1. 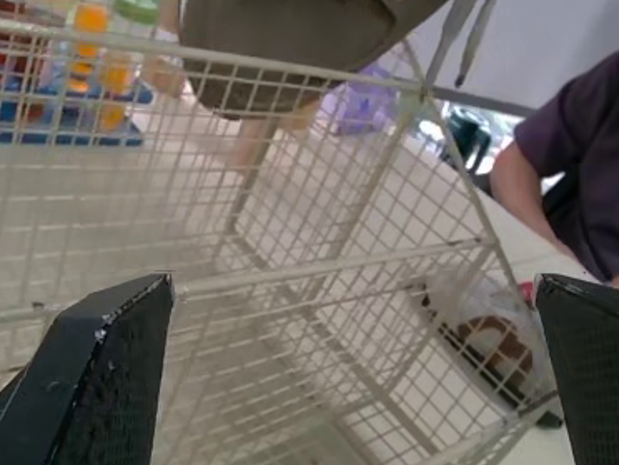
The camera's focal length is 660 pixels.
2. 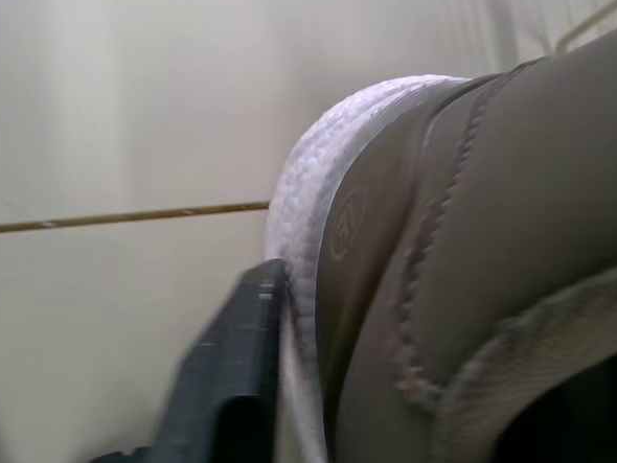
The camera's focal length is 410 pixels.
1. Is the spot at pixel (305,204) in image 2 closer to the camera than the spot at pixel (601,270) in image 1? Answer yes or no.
yes
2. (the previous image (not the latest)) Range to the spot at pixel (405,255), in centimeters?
25.9 cm
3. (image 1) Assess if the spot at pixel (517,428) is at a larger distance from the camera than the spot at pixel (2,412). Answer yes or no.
yes
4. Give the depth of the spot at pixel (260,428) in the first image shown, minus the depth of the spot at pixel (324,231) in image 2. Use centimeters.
21.8 cm
